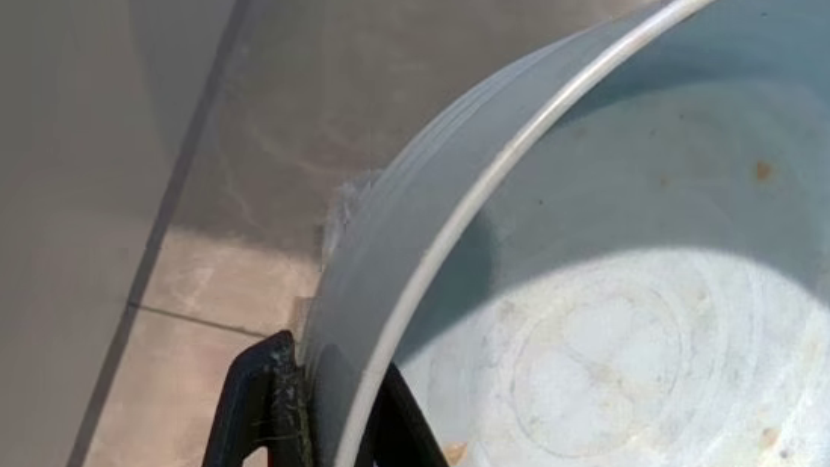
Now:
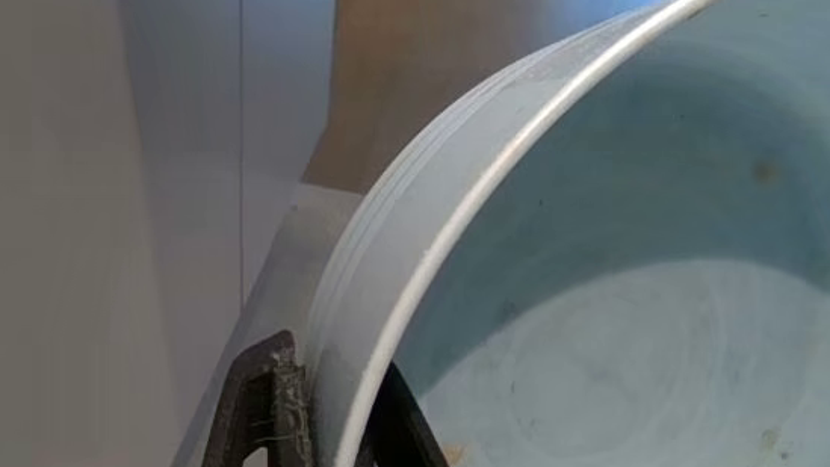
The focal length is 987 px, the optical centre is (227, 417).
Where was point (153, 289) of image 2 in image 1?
[114, 6]
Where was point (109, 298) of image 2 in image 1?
[51, 38]
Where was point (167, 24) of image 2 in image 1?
out of view
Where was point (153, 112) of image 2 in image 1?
out of view
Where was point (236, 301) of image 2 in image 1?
out of view
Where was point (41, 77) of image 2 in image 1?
out of view
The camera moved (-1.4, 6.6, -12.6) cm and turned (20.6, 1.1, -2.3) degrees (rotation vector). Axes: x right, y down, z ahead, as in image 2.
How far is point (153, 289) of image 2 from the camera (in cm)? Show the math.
In image 1: (114, 6)
Lens distortion: small
Corrected for the turn = (114, 6) rotated by (-20.6, -1.1, 2.3) degrees = (113, 378)
Disparity in y = 378 − 289 = 89 px
Pixels from centre = 378 − 417 = -39 px
Depth = (focal length × move down − pixels from centre × move ahead) ÷ disparity = (987 × 6.6 − (-39) × (-12.6)) ÷ 89 = (6514.2 − 491.4) ÷ 89 = 6022.8 ÷ 89 = 67.7 cm
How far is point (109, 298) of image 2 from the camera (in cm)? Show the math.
In image 1: (51, 38)
Lens distortion: small
Corrected for the turn = (51, 38) rotated by (-20.6, -1.1, 2.3) degrees = (51, 403)
Disparity in y = 403 − 298 = 105 px
Pixels from centre = 403 − 417 = -14 px
Depth = (focal length × move down − pixels from centre × move ahead) ÷ disparity = (987 × 6.6 − (-14) × (-12.6)) ÷ 105 = (6514.2 − 176.4) ÷ 105 = 6337.8 ÷ 105 = 60.4 cm
